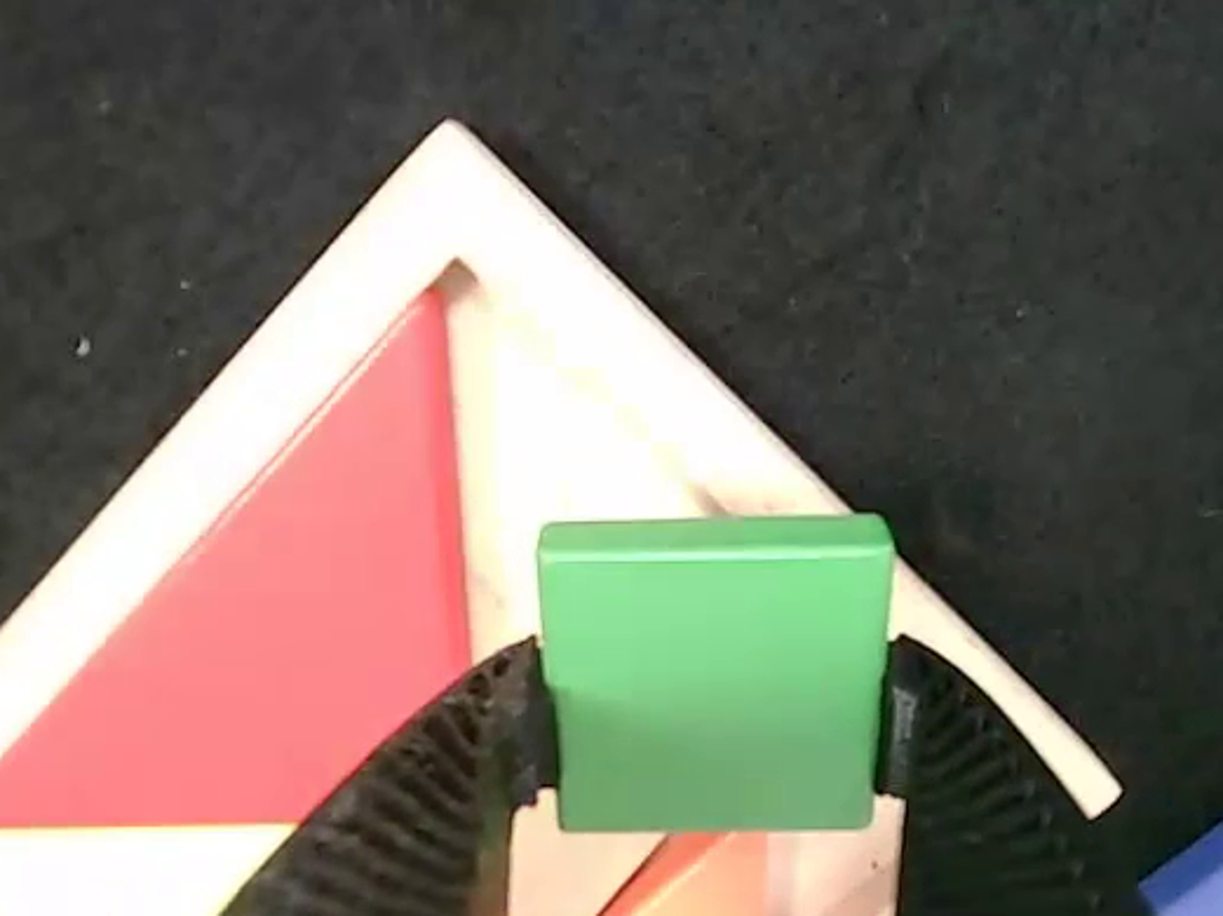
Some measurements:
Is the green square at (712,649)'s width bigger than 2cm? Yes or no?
Yes.
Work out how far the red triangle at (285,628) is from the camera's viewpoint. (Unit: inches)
Approximately 5.2in.
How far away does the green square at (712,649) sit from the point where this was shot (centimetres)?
Approximately 11.7cm.
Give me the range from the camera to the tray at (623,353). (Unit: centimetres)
Approximately 12.5cm.
